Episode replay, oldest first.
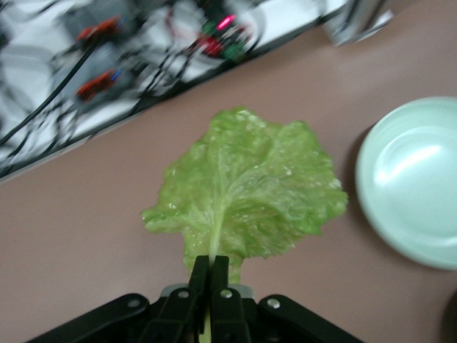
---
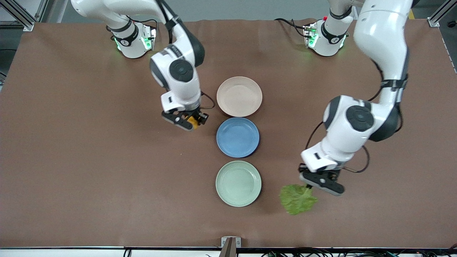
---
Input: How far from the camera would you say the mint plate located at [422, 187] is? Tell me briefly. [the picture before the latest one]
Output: 13.6 inches or so.
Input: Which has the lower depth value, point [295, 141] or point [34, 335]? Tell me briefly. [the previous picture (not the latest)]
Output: Point [295, 141], by the look of it.
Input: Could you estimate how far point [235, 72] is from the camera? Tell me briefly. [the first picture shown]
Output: That's 16.2 inches.
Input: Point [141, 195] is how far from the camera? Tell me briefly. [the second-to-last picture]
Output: Close to 15.2 inches.
